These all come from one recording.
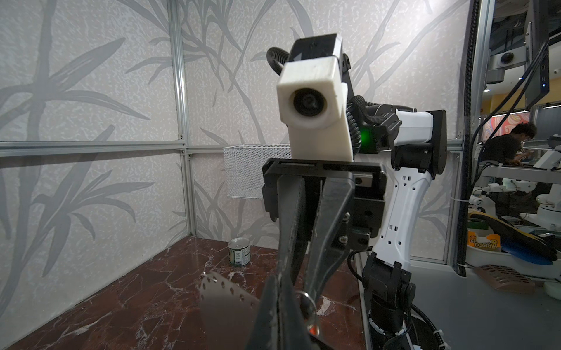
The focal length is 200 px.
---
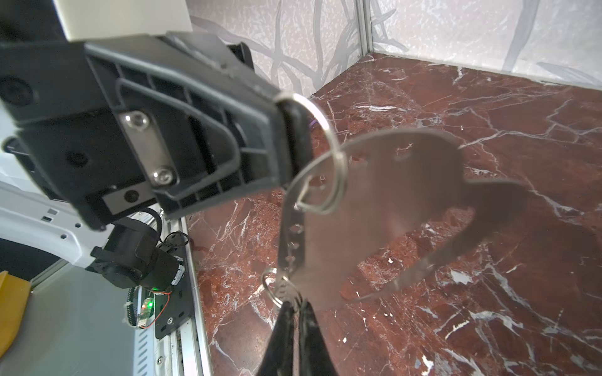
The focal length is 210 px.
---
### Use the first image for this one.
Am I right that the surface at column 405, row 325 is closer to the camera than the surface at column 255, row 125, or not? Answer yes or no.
yes

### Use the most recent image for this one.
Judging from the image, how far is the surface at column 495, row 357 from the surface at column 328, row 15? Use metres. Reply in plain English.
The surface at column 495, row 357 and the surface at column 328, row 15 are 0.757 meters apart.

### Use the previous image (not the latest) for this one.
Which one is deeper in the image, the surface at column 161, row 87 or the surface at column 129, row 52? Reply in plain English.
Between the surface at column 129, row 52 and the surface at column 161, row 87, the one lying at greater depth is the surface at column 161, row 87.

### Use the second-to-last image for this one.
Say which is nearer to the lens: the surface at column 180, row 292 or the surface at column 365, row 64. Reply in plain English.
The surface at column 180, row 292 and the surface at column 365, row 64 differ in depth, and the closer of them is the surface at column 180, row 292.

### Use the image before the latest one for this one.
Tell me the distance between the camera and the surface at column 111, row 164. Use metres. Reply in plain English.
From the lens, the surface at column 111, row 164 is about 0.628 meters away.

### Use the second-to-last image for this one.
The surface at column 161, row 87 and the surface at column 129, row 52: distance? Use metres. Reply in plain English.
The surface at column 161, row 87 and the surface at column 129, row 52 sit about 0.142 meters from each other.

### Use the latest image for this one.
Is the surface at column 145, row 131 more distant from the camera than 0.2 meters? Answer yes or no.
no

